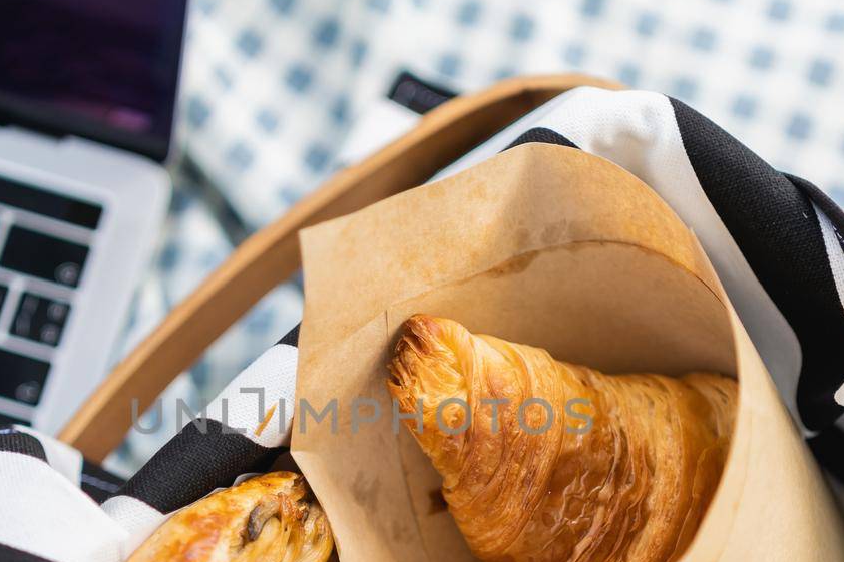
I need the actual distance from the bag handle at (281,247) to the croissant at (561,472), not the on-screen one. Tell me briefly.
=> Straight line: 123 mm.
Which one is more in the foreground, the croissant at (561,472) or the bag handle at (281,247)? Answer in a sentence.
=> The croissant is nearer.
